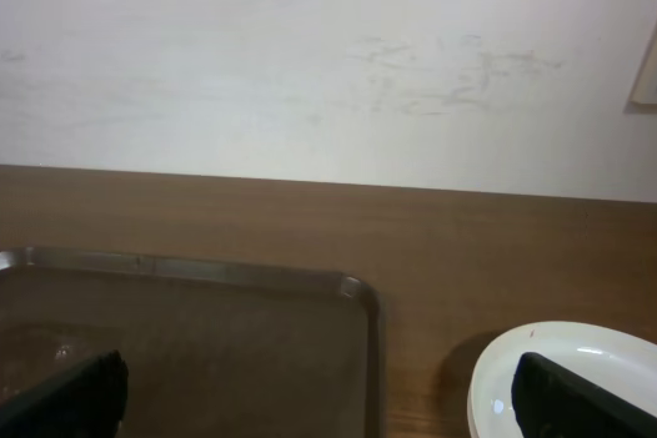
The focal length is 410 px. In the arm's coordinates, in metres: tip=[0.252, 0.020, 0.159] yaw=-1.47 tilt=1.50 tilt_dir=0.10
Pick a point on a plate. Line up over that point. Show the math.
Plate: pixel (652, 378)
Spot straight below the gripper: below the picture
Offset right in the picture ~ 0.241 m
Offset up in the picture ~ 0.134 m
Picture right, in the arm's axes = (cos(yaw), sin(yaw)) = (cos(-1.47), sin(-1.47)) = (0.101, -0.995)
Picture up, in the arm's axes = (-sin(yaw), cos(yaw)) = (0.995, 0.101)
Move = offset right * picture right + offset up * picture up = 0.241 * (0.101, -0.995) + 0.134 * (0.995, 0.101) = (0.158, -0.226) m
Target = tip + move = (0.252, 0.020) + (0.158, -0.226) = (0.410, -0.206) m
Length of the move = sqrt(0.158**2 + (-0.226)**2) = 0.276 m
Lined up to begin with (within 0.02 m)? 0.276 >= 0.02, so no
